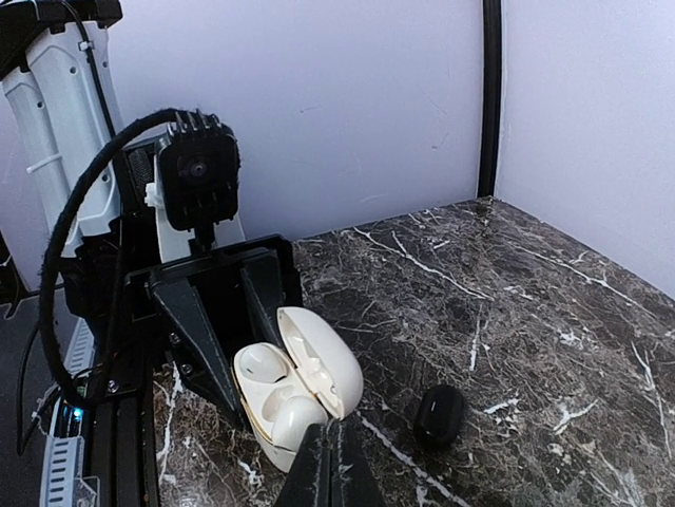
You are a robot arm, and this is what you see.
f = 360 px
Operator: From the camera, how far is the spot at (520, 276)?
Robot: Roughly 0.478 m from the viewpoint.
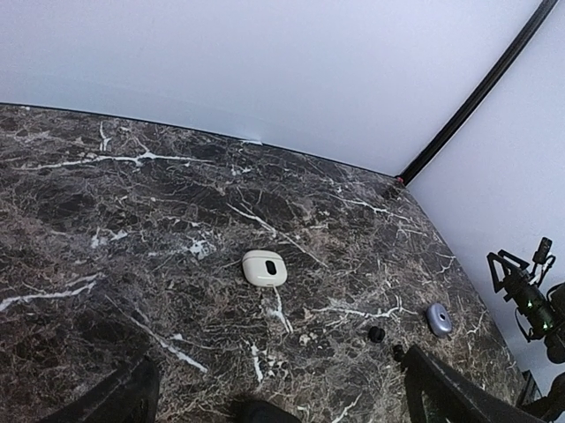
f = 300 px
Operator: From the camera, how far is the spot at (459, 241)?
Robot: Roughly 0.787 m from the viewpoint.
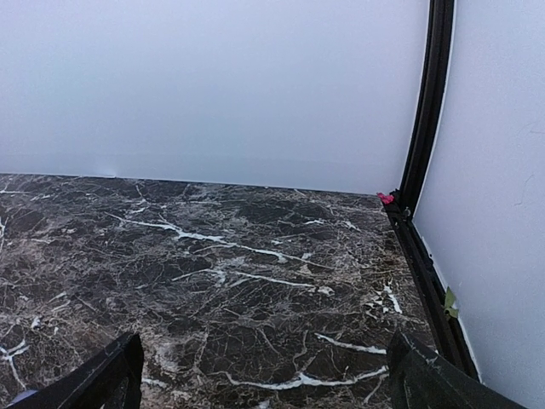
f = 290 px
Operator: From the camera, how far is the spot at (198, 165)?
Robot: Roughly 0.511 m from the viewpoint.
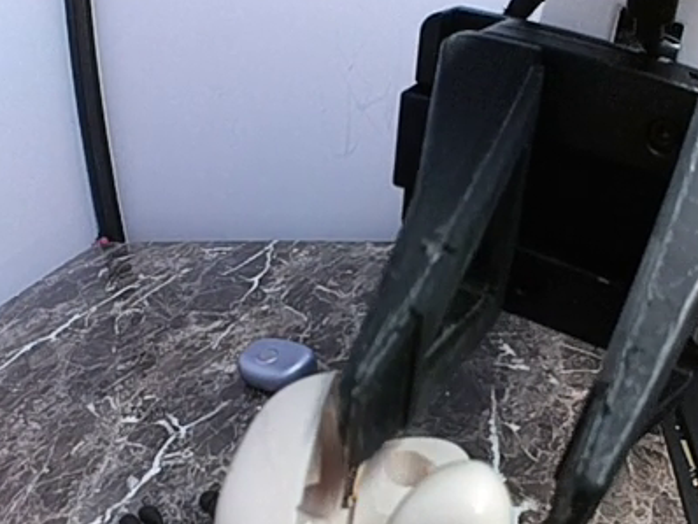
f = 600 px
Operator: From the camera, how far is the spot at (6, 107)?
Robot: Roughly 0.700 m from the viewpoint.
